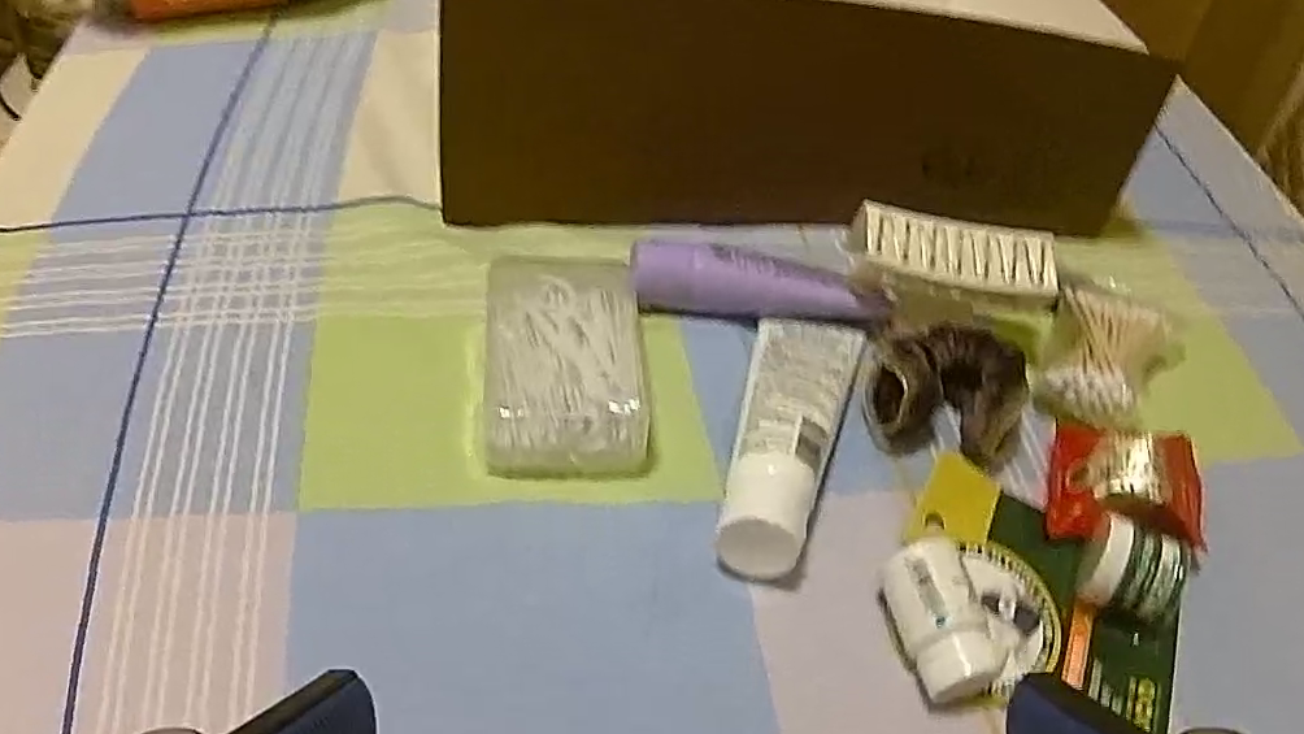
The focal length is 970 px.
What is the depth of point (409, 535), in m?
0.306
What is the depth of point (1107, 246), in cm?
48.1
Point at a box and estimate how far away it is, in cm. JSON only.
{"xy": [673, 29], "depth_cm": 35.4}
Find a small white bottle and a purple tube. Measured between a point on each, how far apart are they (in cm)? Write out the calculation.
Small white bottle: pixel (933, 603), depth ≈ 28.7 cm
Purple tube: pixel (681, 274), depth ≈ 37.7 cm
Difference across the image ≈ 13.9 cm
Depth difference = 37.7 - 28.7 = 9.0 cm
Straight-line distance = √(difference across the image² + depth difference²) = √(13.9² + 9.0²) = 16.6 cm
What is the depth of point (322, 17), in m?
0.521
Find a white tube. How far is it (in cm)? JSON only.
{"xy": [803, 363], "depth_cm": 36.8}
